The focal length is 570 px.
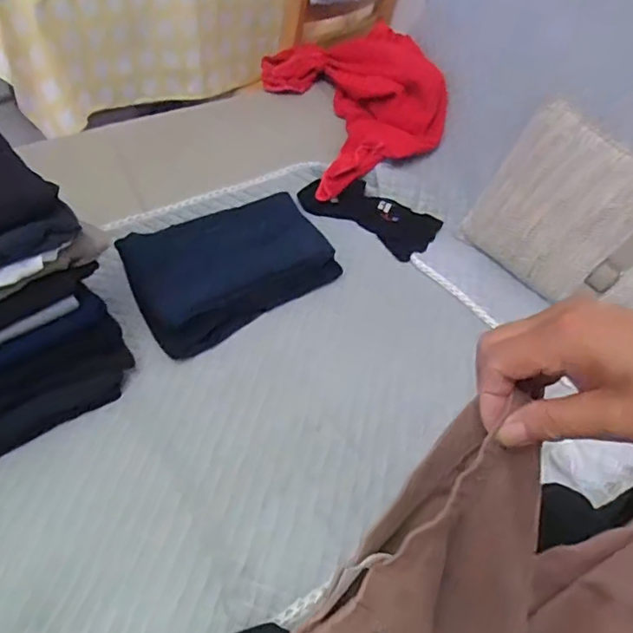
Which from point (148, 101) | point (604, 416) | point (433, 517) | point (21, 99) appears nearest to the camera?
point (604, 416)

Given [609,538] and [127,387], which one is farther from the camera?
[127,387]

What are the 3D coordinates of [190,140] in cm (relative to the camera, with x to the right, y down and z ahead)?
(-29.1, -40.6, 132.1)

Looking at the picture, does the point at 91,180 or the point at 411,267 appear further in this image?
the point at 91,180

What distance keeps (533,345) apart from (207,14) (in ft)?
5.116

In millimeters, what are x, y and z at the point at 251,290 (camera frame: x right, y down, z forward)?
(-117, -48, 1038)

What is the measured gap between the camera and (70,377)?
83.6 centimetres

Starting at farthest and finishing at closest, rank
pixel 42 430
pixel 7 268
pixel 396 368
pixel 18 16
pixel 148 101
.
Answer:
1. pixel 148 101
2. pixel 18 16
3. pixel 396 368
4. pixel 42 430
5. pixel 7 268

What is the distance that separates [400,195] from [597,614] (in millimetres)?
905

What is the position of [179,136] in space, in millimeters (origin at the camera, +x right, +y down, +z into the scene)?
(-314, -412, 1308)

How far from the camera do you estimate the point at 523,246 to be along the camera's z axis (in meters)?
1.073

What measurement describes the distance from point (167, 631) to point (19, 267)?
0.458 metres

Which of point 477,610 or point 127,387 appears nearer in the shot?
point 477,610

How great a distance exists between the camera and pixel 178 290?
1.023 metres

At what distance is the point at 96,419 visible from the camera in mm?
867

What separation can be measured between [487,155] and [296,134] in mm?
451

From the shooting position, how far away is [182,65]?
1571 millimetres

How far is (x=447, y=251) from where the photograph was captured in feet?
3.816

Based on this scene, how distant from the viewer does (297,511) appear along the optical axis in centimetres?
73.4

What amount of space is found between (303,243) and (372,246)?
0.164 metres

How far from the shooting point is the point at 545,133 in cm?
108.5

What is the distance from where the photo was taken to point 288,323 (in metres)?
1.021

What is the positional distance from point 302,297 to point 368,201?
0.318 metres
